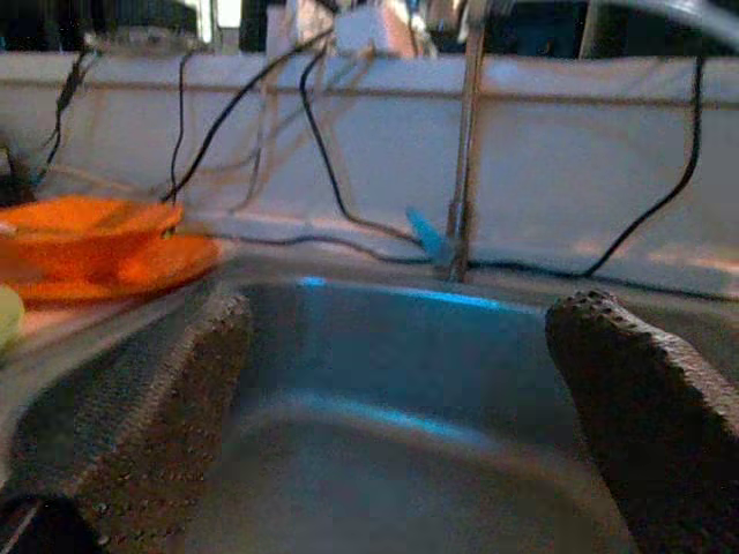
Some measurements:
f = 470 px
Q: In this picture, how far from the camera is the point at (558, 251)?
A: 52.2 cm.
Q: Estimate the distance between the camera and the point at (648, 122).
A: 45.1 cm.
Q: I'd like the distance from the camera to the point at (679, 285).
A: 48.7 cm.
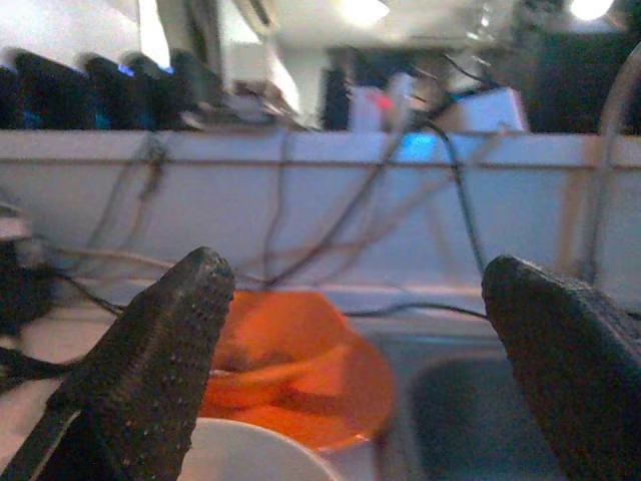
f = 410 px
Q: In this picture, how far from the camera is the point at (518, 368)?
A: 8.3 cm.
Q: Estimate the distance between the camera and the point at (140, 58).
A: 54.6 cm.
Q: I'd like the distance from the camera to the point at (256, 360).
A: 39.4 cm.
